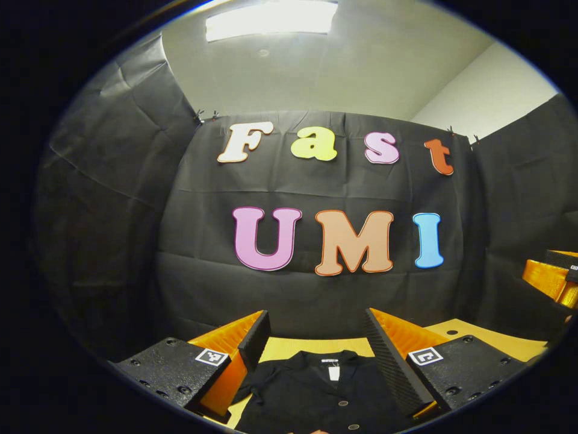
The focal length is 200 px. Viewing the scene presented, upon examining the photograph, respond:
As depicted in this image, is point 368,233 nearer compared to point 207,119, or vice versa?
point 368,233

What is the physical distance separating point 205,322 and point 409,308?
0.923m

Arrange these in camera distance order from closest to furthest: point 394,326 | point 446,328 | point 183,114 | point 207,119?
1. point 394,326
2. point 446,328
3. point 183,114
4. point 207,119

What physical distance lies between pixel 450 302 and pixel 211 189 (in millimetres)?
1342

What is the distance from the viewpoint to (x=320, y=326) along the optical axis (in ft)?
2.159

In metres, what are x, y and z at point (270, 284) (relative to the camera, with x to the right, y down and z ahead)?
(-0.082, 0.311, 0.732)

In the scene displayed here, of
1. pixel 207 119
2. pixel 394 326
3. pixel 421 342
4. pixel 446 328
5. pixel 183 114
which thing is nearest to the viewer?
pixel 421 342

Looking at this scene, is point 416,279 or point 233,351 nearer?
point 233,351

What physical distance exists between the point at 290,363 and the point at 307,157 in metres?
0.945

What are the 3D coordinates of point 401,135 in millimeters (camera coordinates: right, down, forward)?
(616, -536, 849)

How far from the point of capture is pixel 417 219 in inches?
27.81

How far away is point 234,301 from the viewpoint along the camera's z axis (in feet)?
2.377

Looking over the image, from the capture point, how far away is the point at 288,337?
2.150 ft

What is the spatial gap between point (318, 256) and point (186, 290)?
0.650m

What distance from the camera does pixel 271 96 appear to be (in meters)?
1.945

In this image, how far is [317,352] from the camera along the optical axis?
20.26 inches

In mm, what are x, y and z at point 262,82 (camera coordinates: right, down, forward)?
(-400, -1784, 1718)

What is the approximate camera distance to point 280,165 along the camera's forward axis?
34.97 inches

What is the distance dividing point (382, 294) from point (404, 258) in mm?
197

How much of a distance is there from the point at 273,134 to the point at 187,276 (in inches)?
36.56

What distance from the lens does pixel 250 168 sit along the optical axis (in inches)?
35.84

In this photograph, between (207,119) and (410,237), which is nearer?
(410,237)

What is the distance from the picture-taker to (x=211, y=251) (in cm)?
80.5
